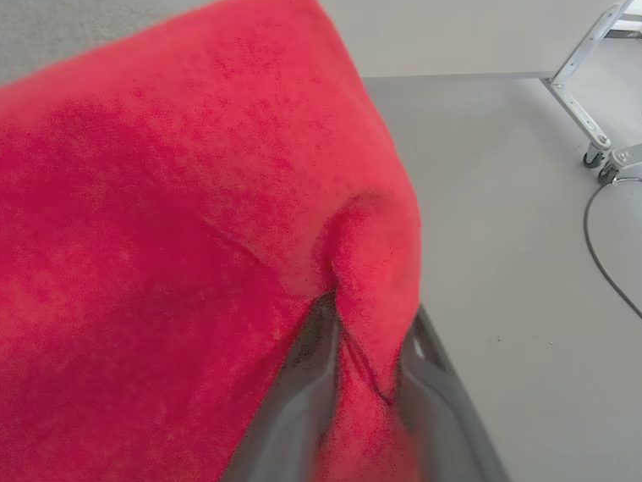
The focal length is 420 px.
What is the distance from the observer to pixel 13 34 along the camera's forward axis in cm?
20.3

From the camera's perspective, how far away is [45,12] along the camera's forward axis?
8.57 inches

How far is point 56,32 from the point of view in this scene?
21.2cm

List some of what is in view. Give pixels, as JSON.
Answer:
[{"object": "garment", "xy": [118, 268]}]

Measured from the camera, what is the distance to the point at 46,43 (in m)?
0.21
